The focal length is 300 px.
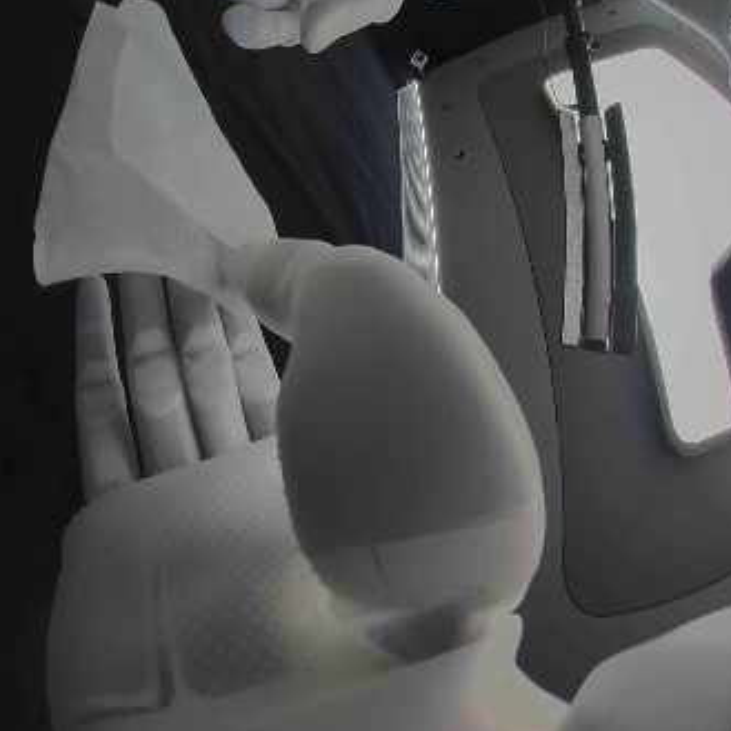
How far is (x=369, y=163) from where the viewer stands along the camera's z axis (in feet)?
4.71

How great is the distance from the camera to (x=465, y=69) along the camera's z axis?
1.90 metres

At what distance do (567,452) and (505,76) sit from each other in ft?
6.68

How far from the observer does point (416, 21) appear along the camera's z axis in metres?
1.79

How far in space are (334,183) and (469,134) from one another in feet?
4.13

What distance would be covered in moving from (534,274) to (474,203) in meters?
0.51

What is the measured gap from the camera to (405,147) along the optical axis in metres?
1.93

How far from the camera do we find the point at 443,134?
1.86 metres

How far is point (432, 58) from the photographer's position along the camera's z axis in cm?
203.7

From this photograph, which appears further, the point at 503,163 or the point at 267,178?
the point at 503,163

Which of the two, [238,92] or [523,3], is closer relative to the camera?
[238,92]

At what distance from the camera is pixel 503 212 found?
59.95 inches

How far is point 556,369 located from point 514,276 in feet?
1.41

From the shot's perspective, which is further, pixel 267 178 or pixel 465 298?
pixel 465 298

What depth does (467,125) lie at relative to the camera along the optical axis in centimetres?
177.5

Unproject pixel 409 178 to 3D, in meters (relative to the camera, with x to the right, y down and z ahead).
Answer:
(0.327, -0.978, 1.835)

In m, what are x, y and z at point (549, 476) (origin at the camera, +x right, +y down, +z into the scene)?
(0.776, 0.392, 1.148)

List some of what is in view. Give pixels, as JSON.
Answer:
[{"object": "mask", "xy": [141, 154]}]
